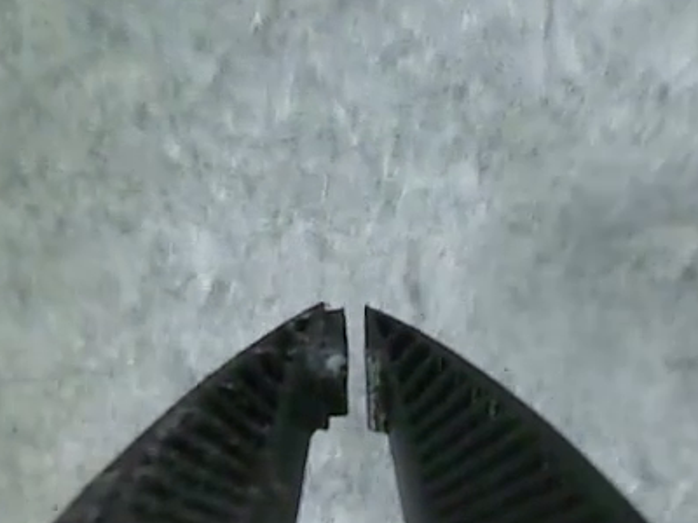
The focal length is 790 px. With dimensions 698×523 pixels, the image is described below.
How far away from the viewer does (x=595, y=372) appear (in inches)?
7.28

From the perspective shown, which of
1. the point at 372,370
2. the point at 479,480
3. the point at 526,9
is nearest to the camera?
the point at 479,480

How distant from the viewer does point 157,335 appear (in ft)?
0.61

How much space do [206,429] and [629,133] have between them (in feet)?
0.39

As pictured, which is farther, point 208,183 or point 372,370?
point 208,183

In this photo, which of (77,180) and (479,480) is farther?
(77,180)

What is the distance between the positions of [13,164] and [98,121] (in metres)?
0.02

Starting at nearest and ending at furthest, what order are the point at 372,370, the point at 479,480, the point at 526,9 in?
the point at 479,480 < the point at 372,370 < the point at 526,9

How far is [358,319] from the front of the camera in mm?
184

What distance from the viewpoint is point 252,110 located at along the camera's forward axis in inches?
6.94

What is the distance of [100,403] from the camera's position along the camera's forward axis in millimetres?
188

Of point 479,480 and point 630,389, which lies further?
point 630,389

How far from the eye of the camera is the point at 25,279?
0.603ft

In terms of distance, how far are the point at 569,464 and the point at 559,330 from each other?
9.1cm

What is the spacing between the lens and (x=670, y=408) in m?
0.19

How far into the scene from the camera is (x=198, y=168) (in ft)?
0.59

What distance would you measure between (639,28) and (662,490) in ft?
0.36

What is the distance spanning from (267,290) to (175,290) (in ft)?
0.07

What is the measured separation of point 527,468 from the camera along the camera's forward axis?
0.10 meters

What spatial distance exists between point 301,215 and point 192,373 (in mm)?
44

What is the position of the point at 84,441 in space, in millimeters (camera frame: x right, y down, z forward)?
(-60, 41, 189)

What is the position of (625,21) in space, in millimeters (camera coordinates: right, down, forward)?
(62, -54, 171)

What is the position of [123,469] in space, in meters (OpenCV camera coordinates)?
(-0.027, 0.025, 0.099)
